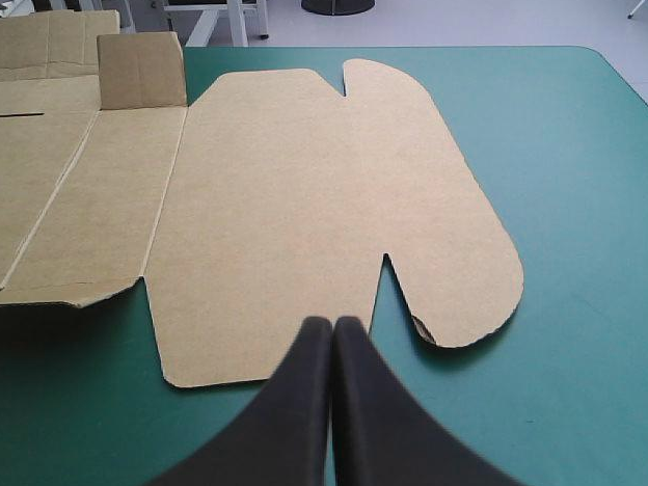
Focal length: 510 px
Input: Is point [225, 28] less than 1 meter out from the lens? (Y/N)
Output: N.
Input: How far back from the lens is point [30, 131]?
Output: 0.502 meters.
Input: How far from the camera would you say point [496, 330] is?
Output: Looks like 0.334 meters.
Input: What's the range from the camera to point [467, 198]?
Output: Roughly 0.433 meters from the viewpoint.
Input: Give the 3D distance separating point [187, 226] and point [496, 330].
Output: ~0.242 meters
